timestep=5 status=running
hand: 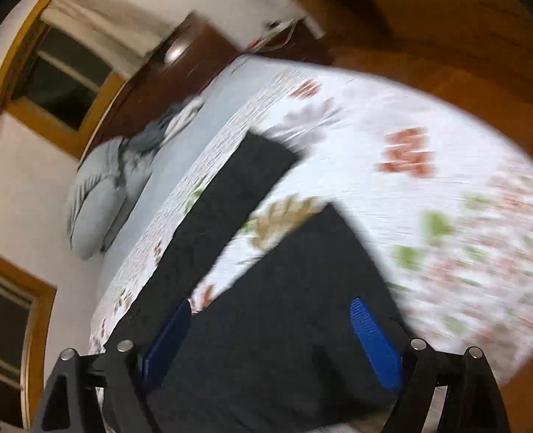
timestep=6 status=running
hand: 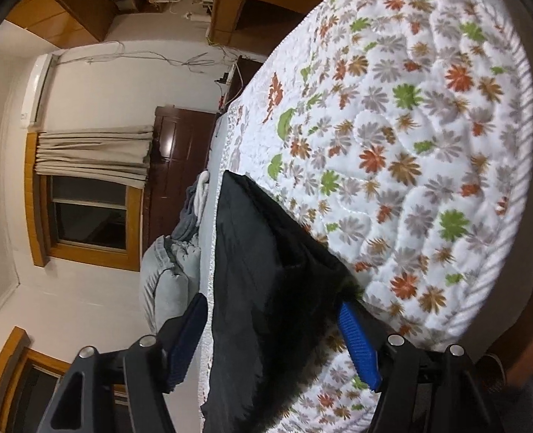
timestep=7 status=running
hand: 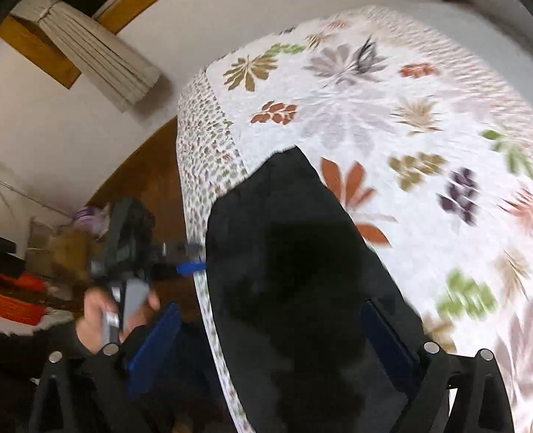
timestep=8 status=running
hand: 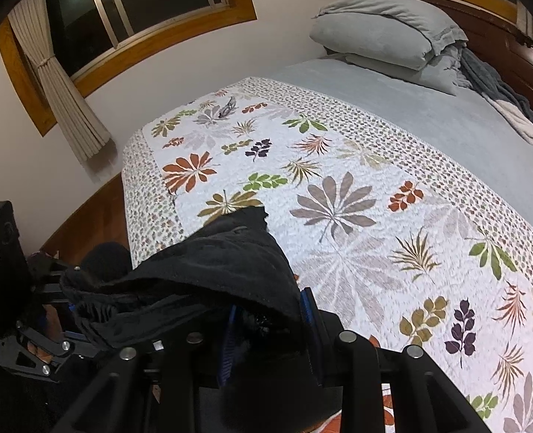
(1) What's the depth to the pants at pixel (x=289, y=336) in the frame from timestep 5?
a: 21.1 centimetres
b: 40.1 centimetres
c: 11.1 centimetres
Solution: a
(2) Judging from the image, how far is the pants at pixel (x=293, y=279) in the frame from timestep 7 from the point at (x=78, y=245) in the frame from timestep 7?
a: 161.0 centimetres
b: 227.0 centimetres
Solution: a
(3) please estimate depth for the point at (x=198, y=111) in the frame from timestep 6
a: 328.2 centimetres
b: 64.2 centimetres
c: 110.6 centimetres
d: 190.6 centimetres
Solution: d
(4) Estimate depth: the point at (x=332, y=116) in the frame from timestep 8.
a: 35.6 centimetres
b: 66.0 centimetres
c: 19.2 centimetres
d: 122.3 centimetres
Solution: b
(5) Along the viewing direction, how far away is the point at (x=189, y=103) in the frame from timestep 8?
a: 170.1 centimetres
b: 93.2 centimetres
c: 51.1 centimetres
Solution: b
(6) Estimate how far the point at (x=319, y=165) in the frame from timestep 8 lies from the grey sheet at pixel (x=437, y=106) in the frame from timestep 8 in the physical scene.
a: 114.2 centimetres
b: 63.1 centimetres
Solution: b
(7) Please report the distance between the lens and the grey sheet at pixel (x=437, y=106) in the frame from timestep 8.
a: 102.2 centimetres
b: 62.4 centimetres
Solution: b
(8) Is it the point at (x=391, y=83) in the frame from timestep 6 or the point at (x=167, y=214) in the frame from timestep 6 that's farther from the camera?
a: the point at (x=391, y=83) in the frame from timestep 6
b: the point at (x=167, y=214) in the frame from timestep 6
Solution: b
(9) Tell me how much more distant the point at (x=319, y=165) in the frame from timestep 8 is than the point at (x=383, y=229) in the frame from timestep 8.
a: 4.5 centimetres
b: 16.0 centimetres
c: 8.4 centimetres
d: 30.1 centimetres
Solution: b
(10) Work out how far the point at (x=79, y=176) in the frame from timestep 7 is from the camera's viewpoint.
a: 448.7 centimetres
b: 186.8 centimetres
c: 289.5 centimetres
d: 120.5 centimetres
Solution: d
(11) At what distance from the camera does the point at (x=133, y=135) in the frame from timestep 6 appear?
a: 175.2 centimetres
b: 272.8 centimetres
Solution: a
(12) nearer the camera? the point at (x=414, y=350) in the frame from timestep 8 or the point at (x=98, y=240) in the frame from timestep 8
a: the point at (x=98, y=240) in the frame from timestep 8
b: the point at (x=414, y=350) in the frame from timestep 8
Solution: b
